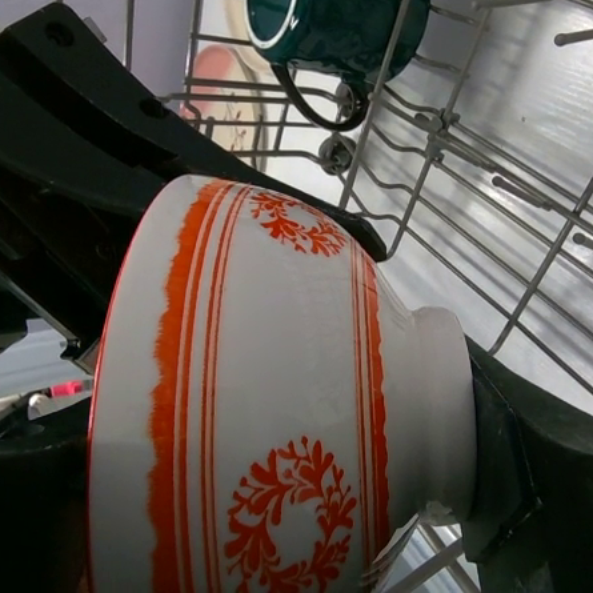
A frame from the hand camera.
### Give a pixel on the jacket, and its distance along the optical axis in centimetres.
I'd need a view that shows the jacket, and this one doesn't.

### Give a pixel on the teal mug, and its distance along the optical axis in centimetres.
(332, 7), 28 cm

